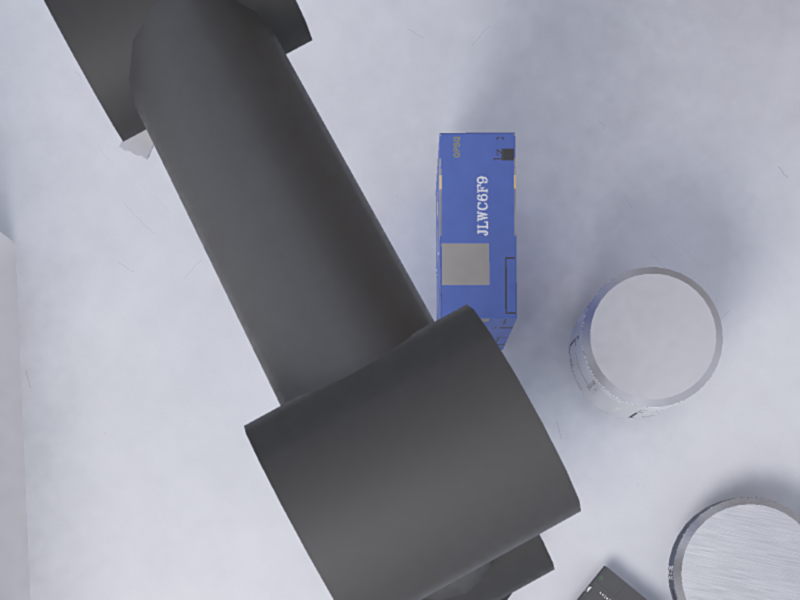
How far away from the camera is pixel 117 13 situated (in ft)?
2.812

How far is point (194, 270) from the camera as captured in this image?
1292mm

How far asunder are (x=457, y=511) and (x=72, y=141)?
638mm

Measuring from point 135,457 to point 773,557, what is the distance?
36.3 centimetres

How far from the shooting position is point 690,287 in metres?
1.179

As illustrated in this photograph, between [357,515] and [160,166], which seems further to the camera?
[160,166]

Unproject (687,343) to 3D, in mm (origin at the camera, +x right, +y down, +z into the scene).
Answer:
(150, 23, 1175)

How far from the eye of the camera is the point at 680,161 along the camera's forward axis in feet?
4.257

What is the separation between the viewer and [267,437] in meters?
0.731

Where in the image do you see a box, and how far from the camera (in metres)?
[477, 228], 1.113 metres

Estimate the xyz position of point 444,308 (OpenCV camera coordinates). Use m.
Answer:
(0.022, 0.004, 1.109)

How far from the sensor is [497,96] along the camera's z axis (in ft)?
4.273

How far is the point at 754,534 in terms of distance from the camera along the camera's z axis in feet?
4.064

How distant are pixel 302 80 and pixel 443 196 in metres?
0.218

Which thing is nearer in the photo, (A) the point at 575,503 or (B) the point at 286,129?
(A) the point at 575,503

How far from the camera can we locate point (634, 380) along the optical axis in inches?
46.20

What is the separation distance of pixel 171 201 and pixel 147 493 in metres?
0.168

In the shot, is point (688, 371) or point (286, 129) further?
point (688, 371)
